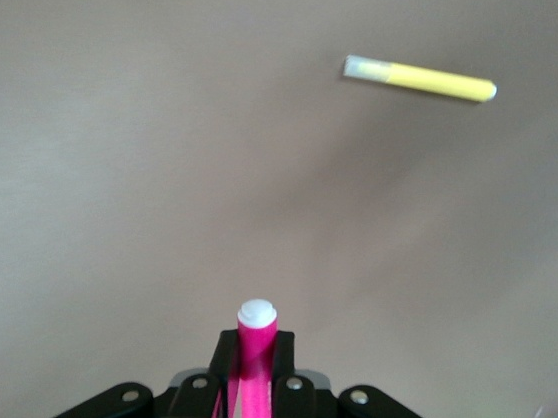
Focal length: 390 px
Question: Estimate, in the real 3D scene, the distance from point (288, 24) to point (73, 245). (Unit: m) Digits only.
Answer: 0.251

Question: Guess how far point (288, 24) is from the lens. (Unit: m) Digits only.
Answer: 0.298

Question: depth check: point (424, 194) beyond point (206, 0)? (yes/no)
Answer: yes

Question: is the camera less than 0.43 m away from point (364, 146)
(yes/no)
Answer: yes

